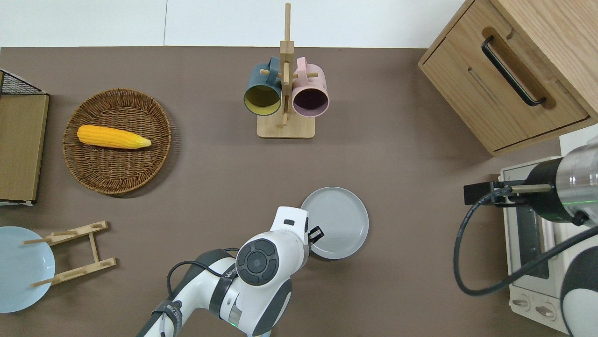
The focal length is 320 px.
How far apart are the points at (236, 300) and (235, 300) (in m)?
0.001
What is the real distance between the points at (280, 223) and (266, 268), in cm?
16.0
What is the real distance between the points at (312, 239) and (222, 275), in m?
0.24
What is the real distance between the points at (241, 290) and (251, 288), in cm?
2.5
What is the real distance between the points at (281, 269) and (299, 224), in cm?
14.4
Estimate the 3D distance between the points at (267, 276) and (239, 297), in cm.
7.1
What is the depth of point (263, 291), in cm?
50.3
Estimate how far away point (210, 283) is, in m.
0.55
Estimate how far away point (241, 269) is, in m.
0.50
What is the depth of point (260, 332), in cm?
52.8
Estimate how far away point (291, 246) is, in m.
0.55
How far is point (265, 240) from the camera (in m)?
0.51
